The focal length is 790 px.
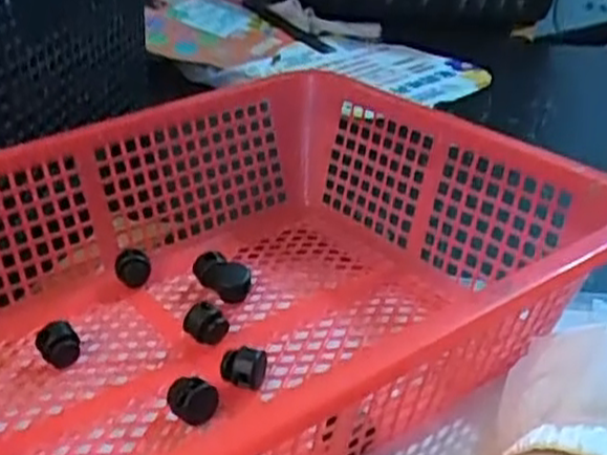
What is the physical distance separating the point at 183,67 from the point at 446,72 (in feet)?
0.740

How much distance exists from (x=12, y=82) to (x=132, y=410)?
7.34 inches

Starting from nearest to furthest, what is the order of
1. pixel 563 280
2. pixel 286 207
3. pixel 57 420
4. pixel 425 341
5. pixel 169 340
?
1. pixel 425 341
2. pixel 563 280
3. pixel 57 420
4. pixel 169 340
5. pixel 286 207

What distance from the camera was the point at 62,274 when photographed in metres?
0.376

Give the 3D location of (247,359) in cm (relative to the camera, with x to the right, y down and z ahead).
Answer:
(-2.2, 5.2, 31.0)

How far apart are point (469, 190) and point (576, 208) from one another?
0.171ft

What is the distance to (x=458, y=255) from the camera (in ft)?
1.232

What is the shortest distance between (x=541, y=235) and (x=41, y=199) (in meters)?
0.228

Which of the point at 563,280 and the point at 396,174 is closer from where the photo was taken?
the point at 563,280

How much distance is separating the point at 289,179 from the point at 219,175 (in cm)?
4.4

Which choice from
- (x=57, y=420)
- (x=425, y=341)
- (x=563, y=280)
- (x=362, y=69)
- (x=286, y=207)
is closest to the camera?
(x=425, y=341)

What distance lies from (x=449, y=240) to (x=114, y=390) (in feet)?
0.561

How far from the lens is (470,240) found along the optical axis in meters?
0.368

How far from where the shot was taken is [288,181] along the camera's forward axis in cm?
44.7

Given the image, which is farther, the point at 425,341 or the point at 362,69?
the point at 362,69

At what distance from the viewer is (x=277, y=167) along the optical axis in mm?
443

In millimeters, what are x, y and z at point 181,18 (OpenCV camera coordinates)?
(-109, -188, 701)

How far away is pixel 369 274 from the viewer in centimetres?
39.3

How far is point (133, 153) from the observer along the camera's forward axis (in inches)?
15.26

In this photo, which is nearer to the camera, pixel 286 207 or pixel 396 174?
pixel 396 174

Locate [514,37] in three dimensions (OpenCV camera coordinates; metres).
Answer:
(0.213, -0.192, 0.805)

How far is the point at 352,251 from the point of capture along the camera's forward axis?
40.9 cm

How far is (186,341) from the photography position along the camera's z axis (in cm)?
34.0
